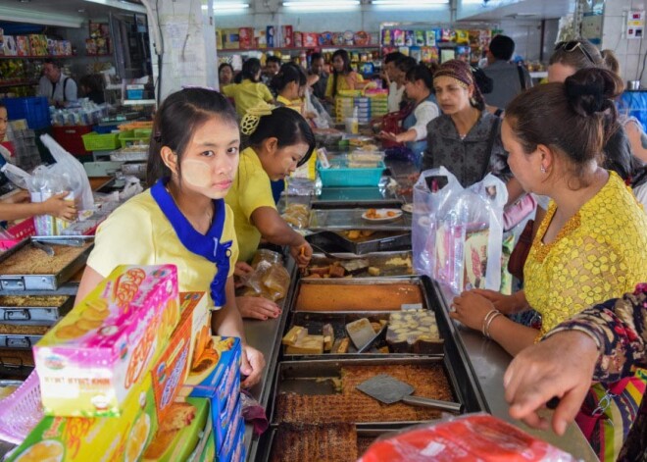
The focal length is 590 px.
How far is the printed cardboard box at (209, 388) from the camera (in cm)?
116.4
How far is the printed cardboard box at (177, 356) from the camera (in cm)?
108.8
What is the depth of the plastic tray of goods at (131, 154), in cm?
535.5
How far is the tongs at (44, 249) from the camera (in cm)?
323.0
